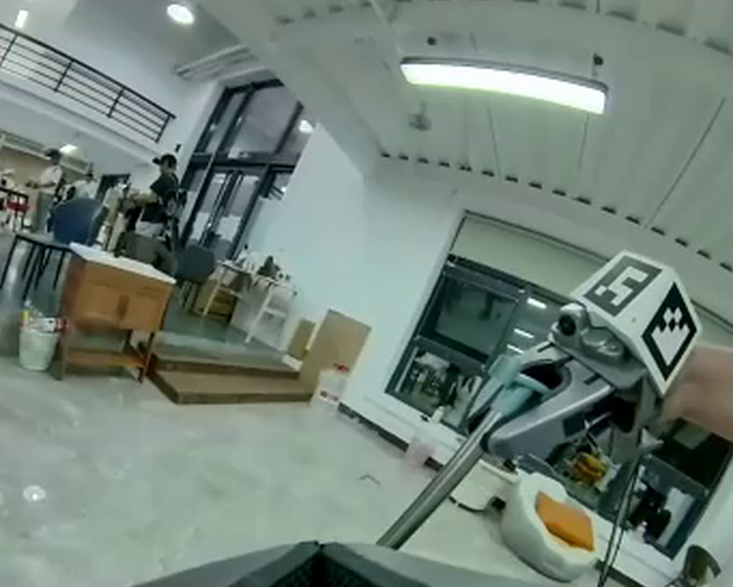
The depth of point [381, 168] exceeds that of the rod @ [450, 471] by 12.5 feet.
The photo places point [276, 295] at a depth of 11.8 feet.
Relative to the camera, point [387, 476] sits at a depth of 7.2 feet.
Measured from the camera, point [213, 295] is 12.6 feet away.
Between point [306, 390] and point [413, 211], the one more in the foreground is point [306, 390].
